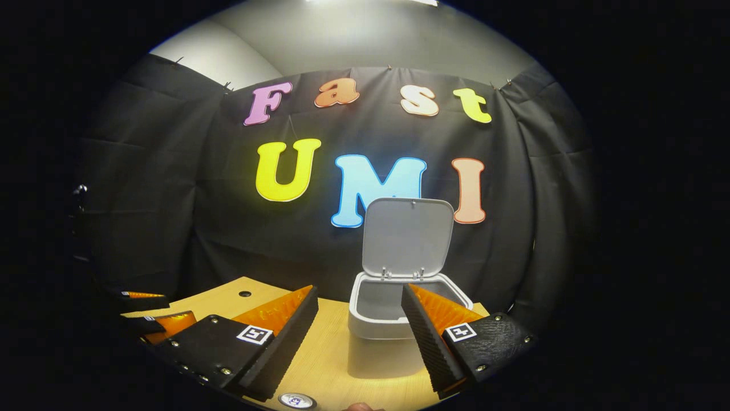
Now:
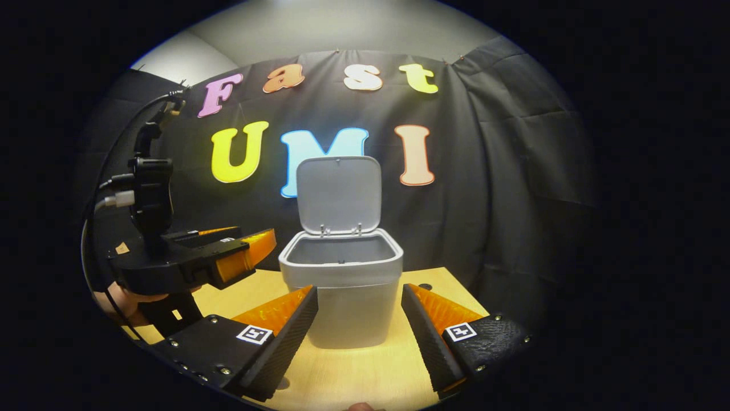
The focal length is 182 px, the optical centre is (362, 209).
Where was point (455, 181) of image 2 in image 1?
[503, 219]
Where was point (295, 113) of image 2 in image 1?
[350, 134]
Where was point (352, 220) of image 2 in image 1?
[416, 264]
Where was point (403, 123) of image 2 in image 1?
[460, 155]
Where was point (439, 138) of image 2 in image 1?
[492, 173]
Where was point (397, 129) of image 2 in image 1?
[454, 162]
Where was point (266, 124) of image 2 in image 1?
[318, 143]
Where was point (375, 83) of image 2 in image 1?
[432, 108]
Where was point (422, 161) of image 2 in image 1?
[476, 198]
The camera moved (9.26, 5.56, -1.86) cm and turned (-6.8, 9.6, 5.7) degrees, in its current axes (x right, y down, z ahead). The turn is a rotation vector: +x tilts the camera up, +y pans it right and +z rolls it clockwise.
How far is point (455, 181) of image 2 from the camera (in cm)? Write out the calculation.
In image 1: (503, 219)
Lens distortion: too large to triangulate
Depth by eye ≈ 73.7 cm
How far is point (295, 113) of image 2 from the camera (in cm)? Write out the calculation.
In image 1: (350, 134)
Lens distortion: too large to triangulate
Depth by eye ≈ 65.2 cm
